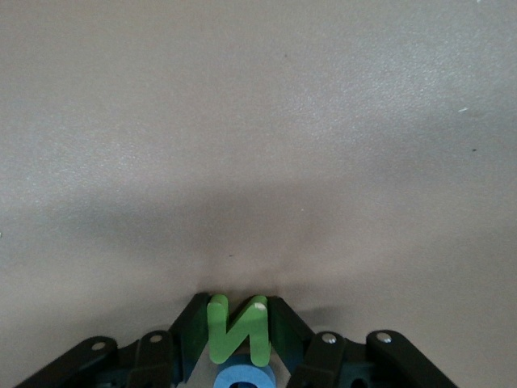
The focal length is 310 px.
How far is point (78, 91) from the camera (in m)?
0.15
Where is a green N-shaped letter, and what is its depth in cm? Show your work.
Position in the image: (224, 339)
Endpoints: (208, 330), (267, 330)
Apparent span = 267 - 208 = 59 px
Real span ≈ 2.7 cm
Distance = focal length × real span / apparent span = 310 × 2.7 / 59 = 14.2 cm
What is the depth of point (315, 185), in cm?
14.6
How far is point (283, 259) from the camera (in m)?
0.15
